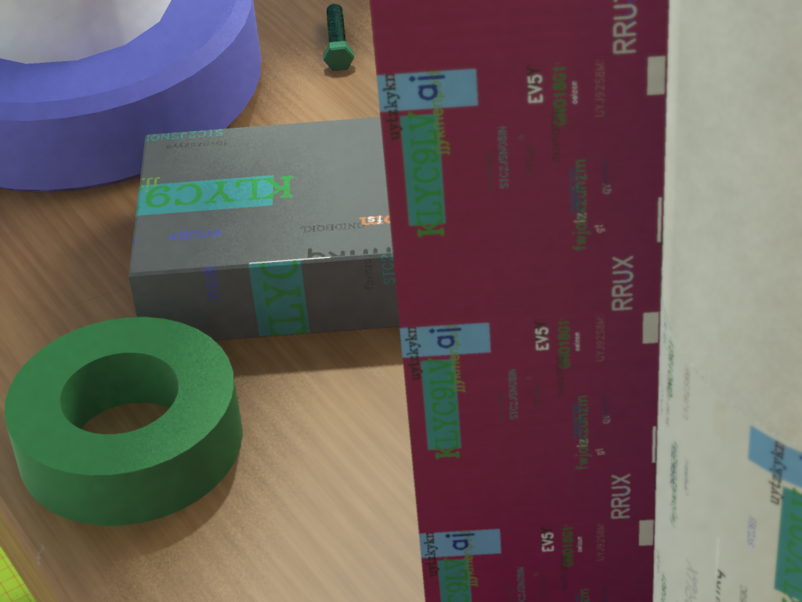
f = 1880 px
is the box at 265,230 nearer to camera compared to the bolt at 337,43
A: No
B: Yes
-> B
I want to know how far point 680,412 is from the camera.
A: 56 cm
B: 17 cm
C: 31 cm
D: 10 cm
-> C
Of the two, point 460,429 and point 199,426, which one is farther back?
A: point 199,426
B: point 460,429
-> A
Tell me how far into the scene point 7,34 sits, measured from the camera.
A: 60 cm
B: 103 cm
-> A
